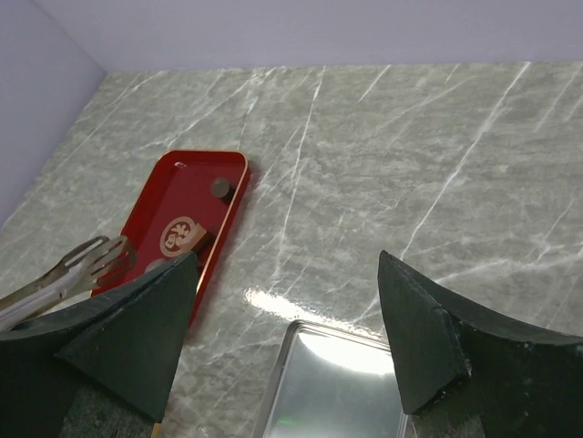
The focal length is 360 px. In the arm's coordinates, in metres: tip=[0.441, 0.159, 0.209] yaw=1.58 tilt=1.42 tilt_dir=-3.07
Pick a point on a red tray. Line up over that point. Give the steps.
Red tray: pixel (175, 198)
Where the gripper would land: (386, 345)
Error right in the image ≈ -0.265 m
Error up in the image ≈ 0.211 m
Image right, in the arm's axes = (cos(yaw), sin(yaw)) = (cos(1.58), sin(1.58)) = (-0.009, 1.000)
Image up, in the arm's axes = (-sin(yaw), cos(yaw)) = (-1.000, -0.009)
Move = error right * image right + error up * image up = -0.265 * (-0.009, 1.000) + 0.211 * (-1.000, -0.009) = (-0.209, -0.267) m
Target = tip + move = (0.441, 0.159) + (-0.209, -0.267) = (0.232, -0.108) m
Length of the move = sqrt((-0.209)^2 + (-0.267)^2) = 0.339 m
Lined up already (within 0.02 m)? 0.339 >= 0.02, so no
